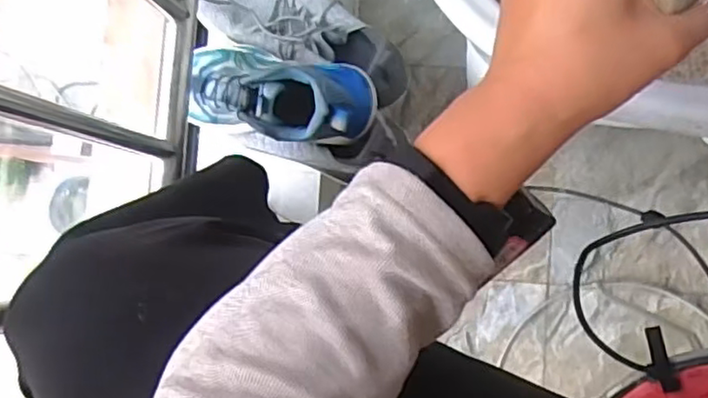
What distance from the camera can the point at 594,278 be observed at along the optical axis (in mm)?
884

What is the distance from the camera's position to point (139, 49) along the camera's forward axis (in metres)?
0.939

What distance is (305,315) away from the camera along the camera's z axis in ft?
0.869

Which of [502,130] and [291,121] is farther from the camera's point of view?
[291,121]

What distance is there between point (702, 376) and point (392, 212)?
33.9cm

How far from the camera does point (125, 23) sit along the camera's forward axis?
92.3 centimetres

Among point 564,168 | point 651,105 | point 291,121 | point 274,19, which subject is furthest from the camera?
point 564,168

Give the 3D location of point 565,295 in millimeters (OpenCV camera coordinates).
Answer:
(291, 133, 892)

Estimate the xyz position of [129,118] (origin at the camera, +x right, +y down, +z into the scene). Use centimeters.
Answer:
(-31.4, -11.3, 93.4)

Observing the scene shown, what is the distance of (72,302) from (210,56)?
441 mm

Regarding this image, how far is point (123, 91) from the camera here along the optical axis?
36.55 inches

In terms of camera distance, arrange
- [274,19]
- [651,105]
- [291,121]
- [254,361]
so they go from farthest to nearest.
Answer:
[274,19], [291,121], [651,105], [254,361]

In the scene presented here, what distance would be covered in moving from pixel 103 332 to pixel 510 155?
0.224 meters

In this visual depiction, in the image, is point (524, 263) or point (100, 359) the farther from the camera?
point (524, 263)

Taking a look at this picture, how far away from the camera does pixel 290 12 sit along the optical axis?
79.2cm

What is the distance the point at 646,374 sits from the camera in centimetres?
47.5

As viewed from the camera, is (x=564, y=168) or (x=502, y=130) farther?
(x=564, y=168)

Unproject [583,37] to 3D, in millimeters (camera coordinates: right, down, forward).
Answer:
(99, -69, 276)

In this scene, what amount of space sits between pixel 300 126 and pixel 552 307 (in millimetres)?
452

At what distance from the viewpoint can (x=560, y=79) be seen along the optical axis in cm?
27.7

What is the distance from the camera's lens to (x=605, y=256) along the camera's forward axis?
2.905ft

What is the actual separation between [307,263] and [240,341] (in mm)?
41

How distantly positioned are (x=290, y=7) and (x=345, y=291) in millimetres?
592
